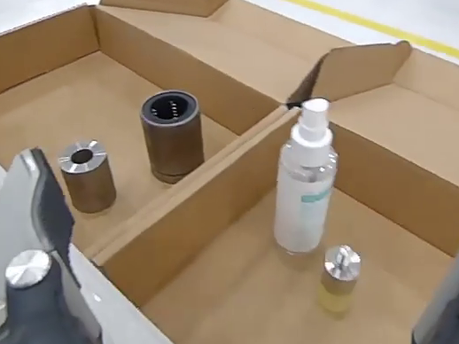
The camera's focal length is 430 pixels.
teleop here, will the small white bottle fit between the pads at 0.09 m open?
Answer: yes
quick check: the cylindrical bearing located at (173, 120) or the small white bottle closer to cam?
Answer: the small white bottle
